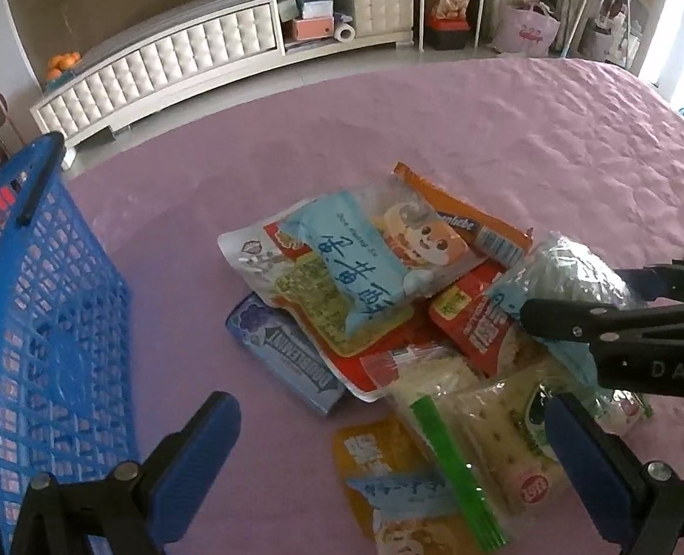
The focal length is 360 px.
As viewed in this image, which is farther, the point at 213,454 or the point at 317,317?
the point at 317,317

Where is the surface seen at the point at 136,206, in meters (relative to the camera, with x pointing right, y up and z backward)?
(-0.189, 0.065, -0.285)

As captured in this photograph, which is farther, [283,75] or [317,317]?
[283,75]

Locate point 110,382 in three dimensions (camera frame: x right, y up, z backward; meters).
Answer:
(-0.143, -0.061, -0.179)

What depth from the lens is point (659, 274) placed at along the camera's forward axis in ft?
0.443

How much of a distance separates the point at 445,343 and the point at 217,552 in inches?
6.48

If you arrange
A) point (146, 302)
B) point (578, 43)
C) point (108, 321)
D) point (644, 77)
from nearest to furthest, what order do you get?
point (108, 321) < point (146, 302) < point (644, 77) < point (578, 43)

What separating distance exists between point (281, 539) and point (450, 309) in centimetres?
14.6

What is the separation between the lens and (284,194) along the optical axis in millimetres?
263

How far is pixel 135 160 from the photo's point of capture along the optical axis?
1.085ft

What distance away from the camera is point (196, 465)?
3.16 inches

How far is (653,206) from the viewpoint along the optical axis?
0.220 meters

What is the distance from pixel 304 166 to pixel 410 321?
0.163 metres

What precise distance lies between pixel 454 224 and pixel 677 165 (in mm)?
311

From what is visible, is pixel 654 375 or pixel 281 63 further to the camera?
pixel 281 63

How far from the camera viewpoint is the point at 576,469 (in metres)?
0.071

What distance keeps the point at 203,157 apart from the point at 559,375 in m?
0.327

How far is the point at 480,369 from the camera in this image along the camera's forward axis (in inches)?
6.30

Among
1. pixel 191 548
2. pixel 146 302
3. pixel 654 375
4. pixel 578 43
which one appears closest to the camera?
pixel 654 375

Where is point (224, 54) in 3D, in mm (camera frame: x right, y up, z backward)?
(-508, 903, -1208)

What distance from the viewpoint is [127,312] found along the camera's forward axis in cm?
22.2

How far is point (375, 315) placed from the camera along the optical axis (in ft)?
0.549

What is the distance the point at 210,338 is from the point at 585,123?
1.300 ft
